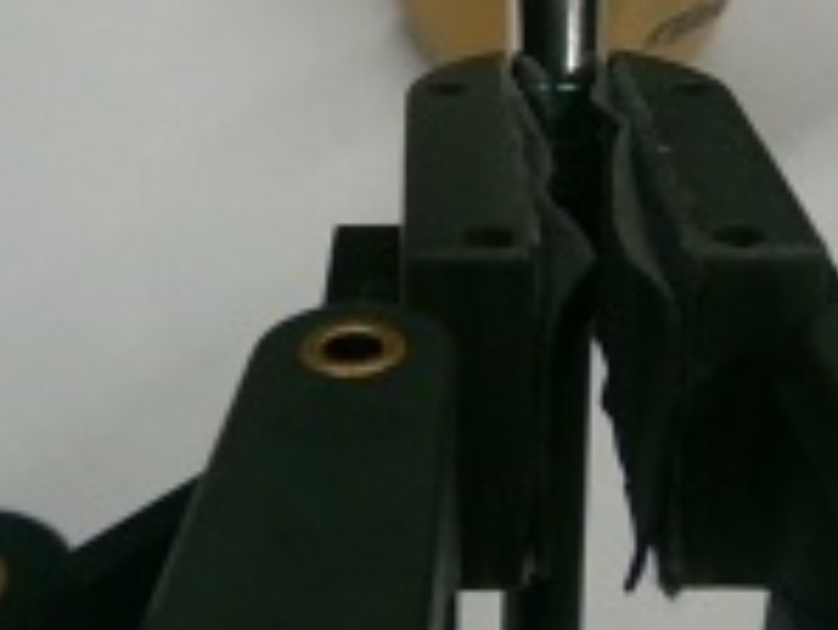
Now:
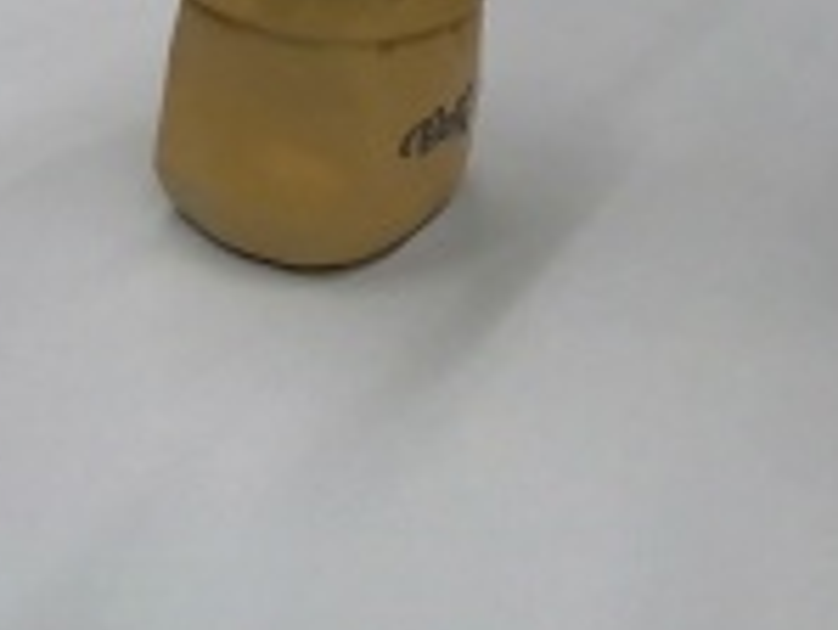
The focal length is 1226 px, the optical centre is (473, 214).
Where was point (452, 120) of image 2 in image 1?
[709, 10]
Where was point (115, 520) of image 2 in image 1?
hidden
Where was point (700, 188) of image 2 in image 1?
out of view
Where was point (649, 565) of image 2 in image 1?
hidden
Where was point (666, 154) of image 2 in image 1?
out of view
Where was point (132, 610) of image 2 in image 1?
hidden
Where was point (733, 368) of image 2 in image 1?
out of view
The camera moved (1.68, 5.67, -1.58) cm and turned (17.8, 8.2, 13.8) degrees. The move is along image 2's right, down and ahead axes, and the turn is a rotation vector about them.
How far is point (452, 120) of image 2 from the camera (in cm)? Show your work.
Same point in image 1: (709, 10)
Lens distortion: small
Corrected for the turn = (709, 10) rotated by (-17.8, -8.2, -13.8) degrees = (521, 363)
Disparity in y = 363 − 120 = 243 px
Pixels from centre = 363 − 214 = 149 px
Depth = (focal length × move down − pixels from centre × move ahead) ÷ disparity = (1226 × 5.67 − 149 × (-1.58)) ÷ 243 = (6951.42 − (-235.42)) ÷ 243 = 7186.84 ÷ 243 = 29.6 cm
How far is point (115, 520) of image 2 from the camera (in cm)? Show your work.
Same point in image 1: hidden, so can't triangulate
Depth by eye ≈ 22.7 cm
